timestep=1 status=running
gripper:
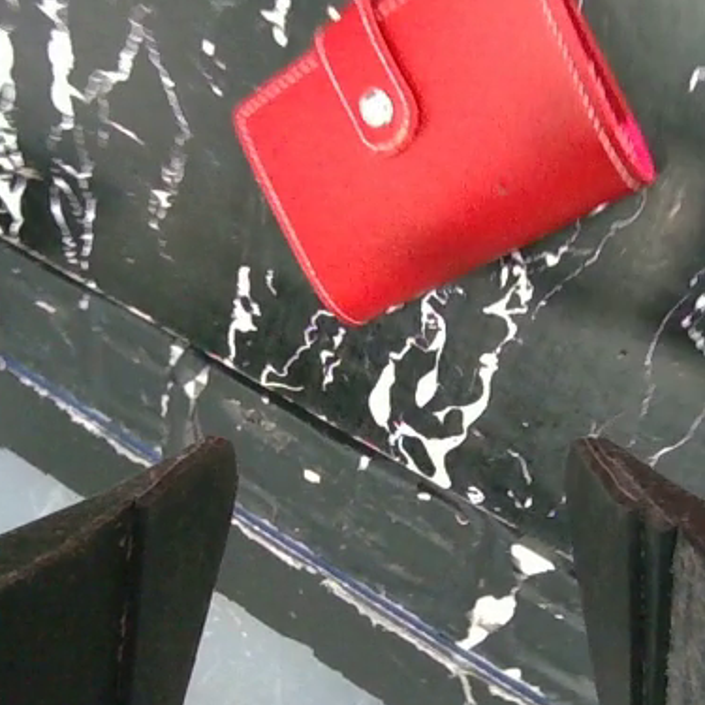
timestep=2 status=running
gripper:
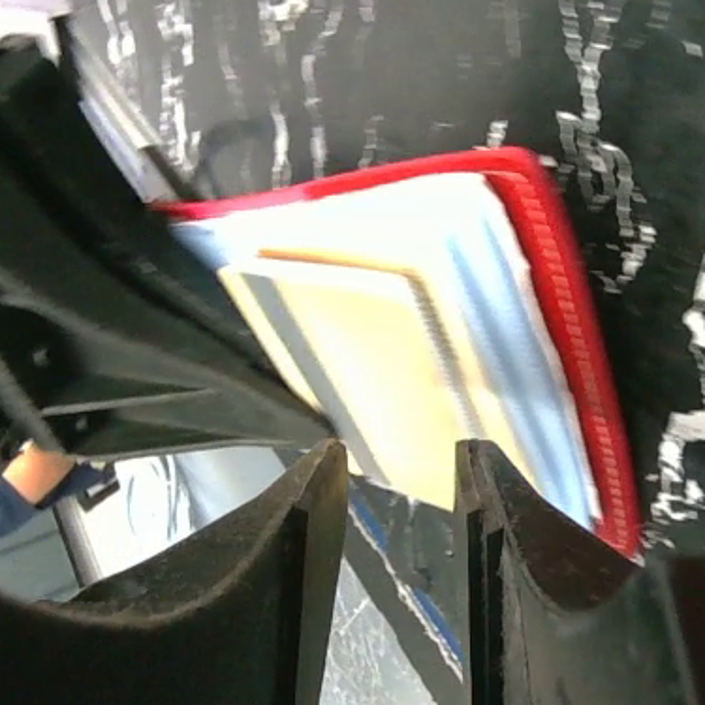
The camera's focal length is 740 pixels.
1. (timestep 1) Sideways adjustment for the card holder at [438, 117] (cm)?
0.9 centimetres to the right
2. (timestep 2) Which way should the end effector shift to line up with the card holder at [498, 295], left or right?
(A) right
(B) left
(A)
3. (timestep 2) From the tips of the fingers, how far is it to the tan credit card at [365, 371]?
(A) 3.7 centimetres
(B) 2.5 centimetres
(A)
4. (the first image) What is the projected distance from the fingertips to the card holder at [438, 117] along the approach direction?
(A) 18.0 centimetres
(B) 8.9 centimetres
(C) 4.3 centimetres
(B)
